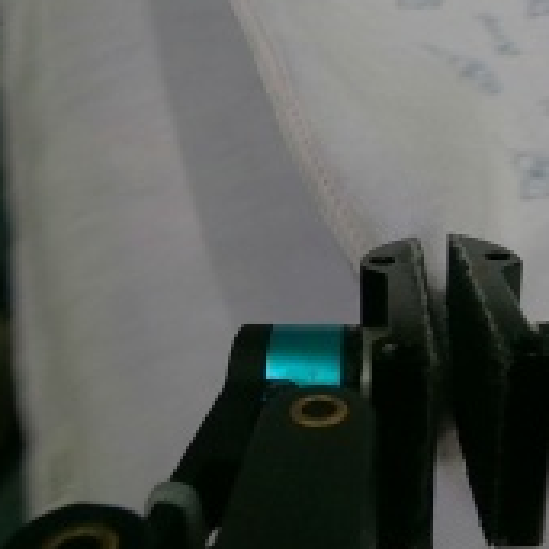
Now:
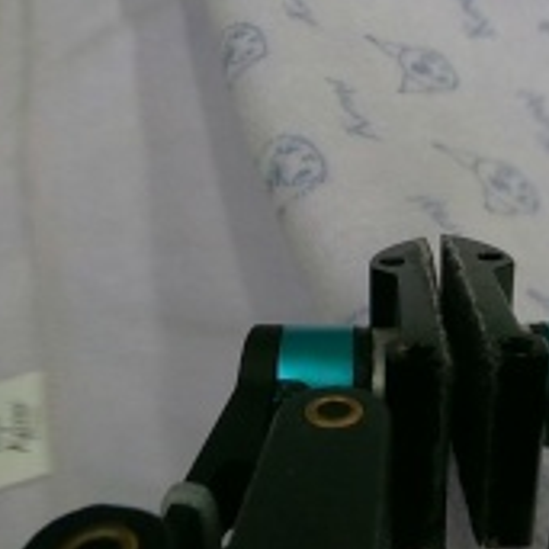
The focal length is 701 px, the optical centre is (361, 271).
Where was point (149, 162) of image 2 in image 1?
[231, 148]
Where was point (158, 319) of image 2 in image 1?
[259, 287]
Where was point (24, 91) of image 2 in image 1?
[100, 80]
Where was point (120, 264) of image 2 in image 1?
[216, 239]
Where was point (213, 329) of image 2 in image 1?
[311, 296]
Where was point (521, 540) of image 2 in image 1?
on the gripper
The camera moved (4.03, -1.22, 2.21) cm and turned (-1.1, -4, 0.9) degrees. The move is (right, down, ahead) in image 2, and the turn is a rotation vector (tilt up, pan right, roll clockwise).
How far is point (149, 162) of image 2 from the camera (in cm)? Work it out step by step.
Same point in image 1: (231, 148)
Lens distortion: small
Corrected for the turn = (231, 148) rotated by (1.1, 4, -0.9) degrees = (279, 137)
Parallax in x = 279 - 149 = 130 px
Pixels from centre = 279 - 361 = -82 px
Depth = (focal length * move right - pixels from centre * move ahead) / parallax = (701 * 4.03 - (-82) * 2.21) / 130 = (2825.03 - (-181.22)) / 130 = 3006.25 / 130 = 23.1 cm
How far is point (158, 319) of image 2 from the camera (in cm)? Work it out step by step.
Same point in image 1: (259, 287)
Lens distortion: small
Corrected for the turn = (259, 287) rotated by (1.1, 4, -0.9) degrees = (309, 275)
Parallax in x = 309 - 158 = 151 px
Pixels from centre = 309 - 361 = -52 px
Depth = (focal length * move right - pixels from centre * move ahead) / parallax = (701 * 4.03 - (-52) * 2.21) / 151 = (2825.03 - (-114.92)) / 151 = 2939.95 / 151 = 19.5 cm
